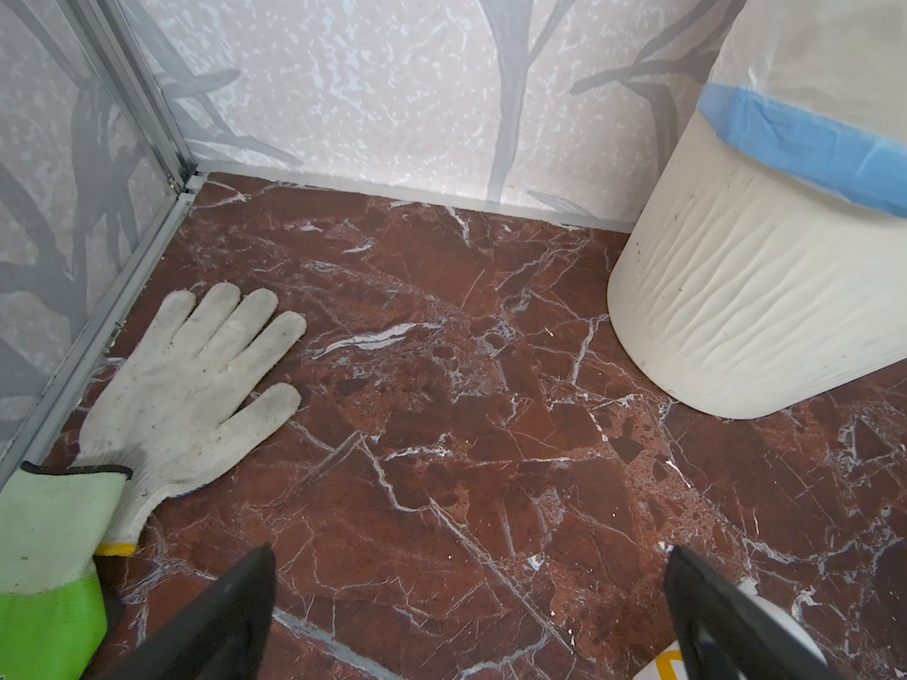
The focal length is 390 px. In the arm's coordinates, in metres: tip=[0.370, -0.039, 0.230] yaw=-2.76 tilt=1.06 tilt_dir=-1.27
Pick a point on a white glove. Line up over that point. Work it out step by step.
White glove: at (163, 423)
Going straight down, the gripper lands at: (423, 608)
Gap right in the picture ≈ -0.207 m
Gap up in the picture ≈ 0.115 m
Picture right, in the arm's axes = (cos(yaw), sin(yaw)) = (cos(-2.76), sin(-2.76)) = (-0.928, -0.372)
Picture up, in the arm's axes = (-sin(yaw), cos(yaw)) = (0.372, -0.928)
Move = gap right × picture right + gap up × picture up = -0.207 × (-0.928, -0.372) + 0.115 × (0.372, -0.928) = (0.235, -0.030) m
Target = tip + move = (0.370, -0.039) + (0.235, -0.030) = (0.605, -0.069) m
Distance to move = √(0.235² + (-0.030)²) = 0.237 m
Lined up before moving (within 0.02 m)? 0.237 ≥ 0.02, so no
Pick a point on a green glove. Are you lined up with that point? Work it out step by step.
Green glove: at (15, 636)
Going straight down, the gripper lands at: (423, 608)
Gap right in the picture ≈ -0.234 m
Gap up in the picture ≈ -0.012 m
Picture right, in the arm's axes = (cos(yaw), sin(yaw)) = (cos(-2.76), sin(-2.76)) = (-0.928, -0.372)
Picture up, in the arm's axes = (-sin(yaw), cos(yaw)) = (0.372, -0.928)
Move = gap right × picture right + gap up × picture up = -0.234 × (-0.928, -0.372) + (-0.012) × (0.372, -0.928) = (0.213, 0.098) m
Target = tip + move = (0.370, -0.039) + (0.213, 0.098) = (0.583, 0.059) m
Distance to move = √(0.213² + 0.098²) = 0.234 m
Lined up (within 0.02 m)? 0.234 ≥ 0.02, so no
